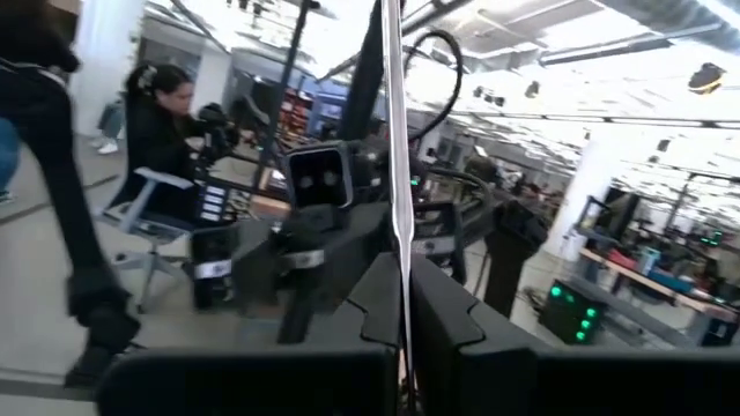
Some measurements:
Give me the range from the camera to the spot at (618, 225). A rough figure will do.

149 inches.

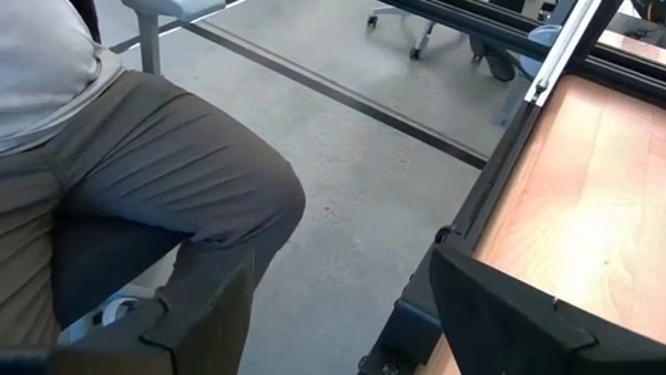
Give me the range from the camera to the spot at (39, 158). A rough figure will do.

20 inches.

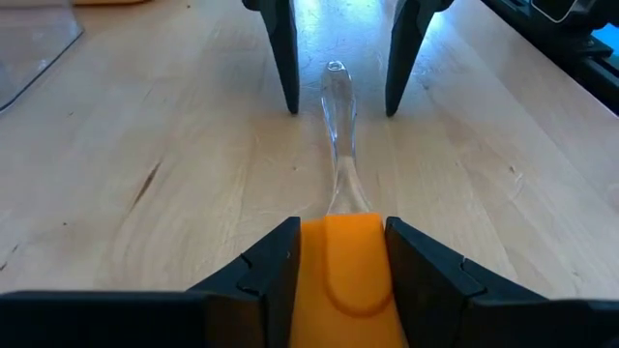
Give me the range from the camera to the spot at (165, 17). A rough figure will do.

11 inches.

